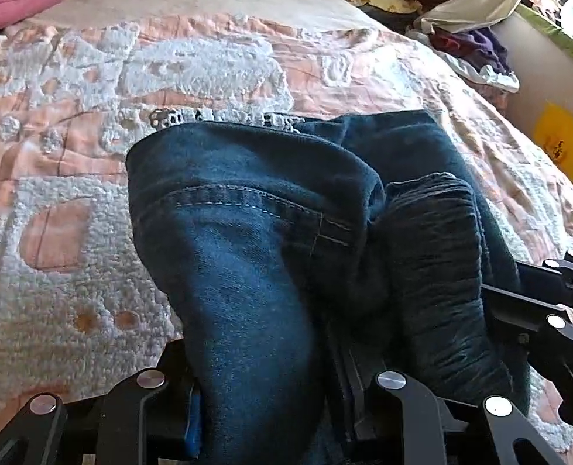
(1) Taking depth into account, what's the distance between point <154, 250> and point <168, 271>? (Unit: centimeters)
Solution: 1.0 cm
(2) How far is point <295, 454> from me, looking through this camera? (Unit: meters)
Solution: 0.084 m
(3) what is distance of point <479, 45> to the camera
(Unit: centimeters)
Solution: 121.7 cm
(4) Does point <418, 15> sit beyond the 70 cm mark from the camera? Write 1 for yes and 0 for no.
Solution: 1
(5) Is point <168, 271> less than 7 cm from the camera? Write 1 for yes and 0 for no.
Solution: 0
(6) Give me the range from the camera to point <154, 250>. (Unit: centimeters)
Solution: 9.9 cm
